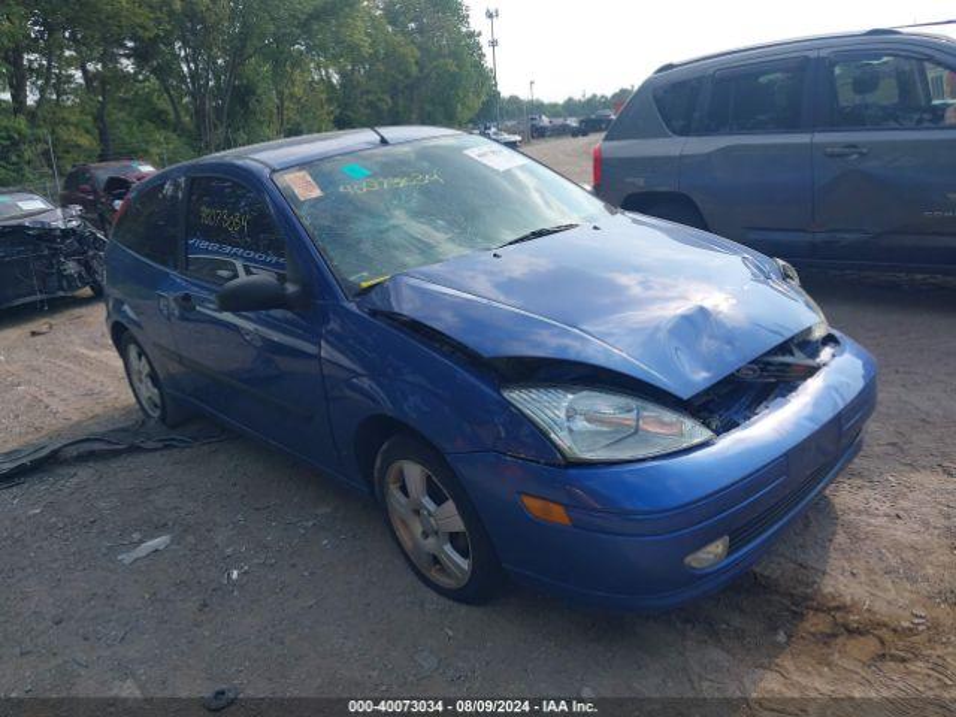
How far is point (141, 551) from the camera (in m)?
3.63
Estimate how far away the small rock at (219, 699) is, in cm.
259.6
